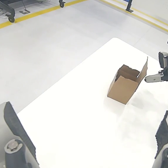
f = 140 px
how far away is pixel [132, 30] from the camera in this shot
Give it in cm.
249.1 centimetres or so.
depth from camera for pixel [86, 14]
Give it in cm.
Close to 255.1 centimetres.
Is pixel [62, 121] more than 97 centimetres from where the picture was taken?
Nope
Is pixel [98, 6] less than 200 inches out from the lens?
Yep
